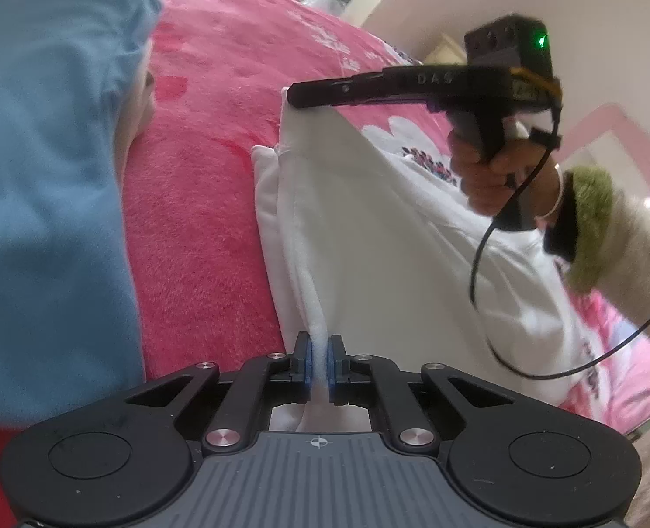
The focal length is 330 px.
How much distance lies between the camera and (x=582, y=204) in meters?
0.226

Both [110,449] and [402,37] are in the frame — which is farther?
[402,37]

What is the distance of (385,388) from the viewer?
8.1 cm

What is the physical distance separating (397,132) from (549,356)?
0.339m

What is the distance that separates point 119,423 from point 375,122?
0.407 metres

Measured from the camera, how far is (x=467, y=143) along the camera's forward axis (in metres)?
0.220

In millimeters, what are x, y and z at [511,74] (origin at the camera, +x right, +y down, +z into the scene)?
(116, -118, 154)

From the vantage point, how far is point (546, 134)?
0.188m

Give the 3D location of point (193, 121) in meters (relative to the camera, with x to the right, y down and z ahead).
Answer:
(-0.102, -0.111, 0.223)

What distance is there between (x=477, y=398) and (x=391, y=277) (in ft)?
0.376

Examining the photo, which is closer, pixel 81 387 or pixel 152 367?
pixel 81 387

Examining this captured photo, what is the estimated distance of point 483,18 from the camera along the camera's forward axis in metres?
1.283

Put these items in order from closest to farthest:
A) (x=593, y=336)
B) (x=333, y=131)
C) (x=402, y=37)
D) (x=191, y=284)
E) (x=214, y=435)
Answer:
(x=214, y=435)
(x=191, y=284)
(x=333, y=131)
(x=593, y=336)
(x=402, y=37)

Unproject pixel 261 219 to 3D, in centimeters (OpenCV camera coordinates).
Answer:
(-4.0, -2.8, 20.3)

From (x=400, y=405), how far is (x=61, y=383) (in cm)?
10.1

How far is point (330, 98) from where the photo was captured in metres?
0.188

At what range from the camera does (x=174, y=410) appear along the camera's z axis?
66 mm

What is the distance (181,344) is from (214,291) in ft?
0.120

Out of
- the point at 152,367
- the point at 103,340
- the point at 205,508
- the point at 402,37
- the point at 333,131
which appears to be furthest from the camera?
the point at 402,37

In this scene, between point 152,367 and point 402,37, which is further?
point 402,37

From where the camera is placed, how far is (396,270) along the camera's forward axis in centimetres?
19.1

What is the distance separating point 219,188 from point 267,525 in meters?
0.201

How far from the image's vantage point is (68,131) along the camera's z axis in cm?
9.1
